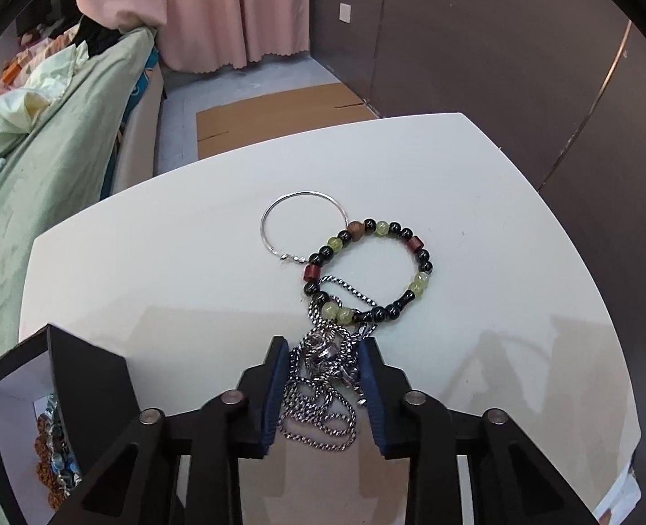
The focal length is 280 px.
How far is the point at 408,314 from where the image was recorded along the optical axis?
5.25 inches

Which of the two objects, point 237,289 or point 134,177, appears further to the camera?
point 134,177

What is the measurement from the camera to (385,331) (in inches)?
5.08

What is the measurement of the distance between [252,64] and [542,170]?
4.917ft

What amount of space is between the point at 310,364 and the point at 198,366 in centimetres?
5.5

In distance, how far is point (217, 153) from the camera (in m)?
0.84

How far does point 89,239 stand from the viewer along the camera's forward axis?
15.1 centimetres

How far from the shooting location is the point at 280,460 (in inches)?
3.91

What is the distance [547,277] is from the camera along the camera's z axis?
0.468 feet

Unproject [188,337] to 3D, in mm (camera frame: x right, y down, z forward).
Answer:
(-68, 37, 125)

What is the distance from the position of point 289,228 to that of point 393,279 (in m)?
0.06

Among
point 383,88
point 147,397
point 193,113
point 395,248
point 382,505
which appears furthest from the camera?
point 193,113

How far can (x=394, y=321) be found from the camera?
0.431 ft

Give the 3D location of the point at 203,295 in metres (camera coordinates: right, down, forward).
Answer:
(-0.063, 0.017, 0.136)

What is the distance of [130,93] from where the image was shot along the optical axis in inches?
20.13

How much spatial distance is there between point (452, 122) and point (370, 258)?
0.18m

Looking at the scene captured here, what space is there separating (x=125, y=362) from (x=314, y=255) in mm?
120

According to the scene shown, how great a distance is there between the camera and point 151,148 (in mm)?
678

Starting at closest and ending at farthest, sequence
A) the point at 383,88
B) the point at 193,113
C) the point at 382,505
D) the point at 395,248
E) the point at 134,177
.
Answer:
1. the point at 382,505
2. the point at 395,248
3. the point at 134,177
4. the point at 383,88
5. the point at 193,113

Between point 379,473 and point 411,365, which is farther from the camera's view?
point 411,365

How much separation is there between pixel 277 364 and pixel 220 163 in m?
0.15

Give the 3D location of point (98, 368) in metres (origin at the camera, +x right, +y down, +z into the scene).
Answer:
(-0.099, 0.046, 0.086)

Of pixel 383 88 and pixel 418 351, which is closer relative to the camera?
pixel 418 351
